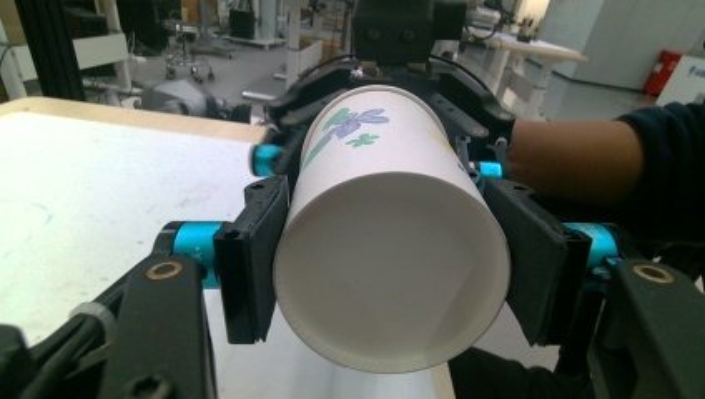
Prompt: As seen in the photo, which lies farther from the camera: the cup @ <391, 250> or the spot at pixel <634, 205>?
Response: the spot at pixel <634, 205>

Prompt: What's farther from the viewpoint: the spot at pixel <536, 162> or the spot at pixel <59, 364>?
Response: the spot at pixel <536, 162>

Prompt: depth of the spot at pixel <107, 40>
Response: 208.9 centimetres

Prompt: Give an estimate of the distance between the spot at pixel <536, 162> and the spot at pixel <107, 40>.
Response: 255.3 centimetres

